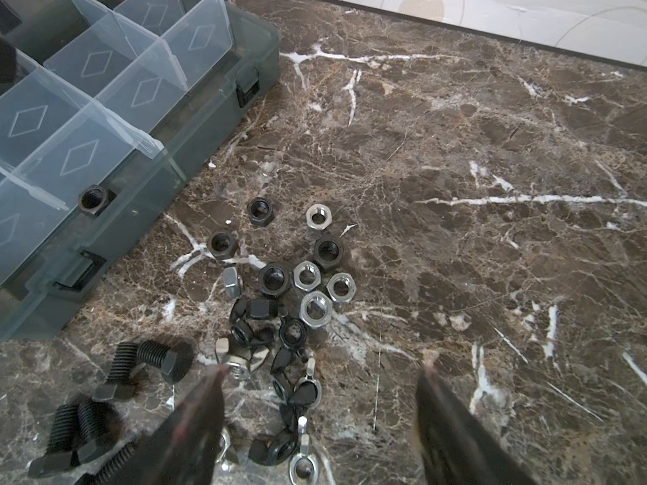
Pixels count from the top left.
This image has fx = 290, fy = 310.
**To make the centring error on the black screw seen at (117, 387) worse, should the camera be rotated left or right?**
right

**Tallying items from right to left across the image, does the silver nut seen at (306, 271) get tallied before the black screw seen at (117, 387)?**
yes

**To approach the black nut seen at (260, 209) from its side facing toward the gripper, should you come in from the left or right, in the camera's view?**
right

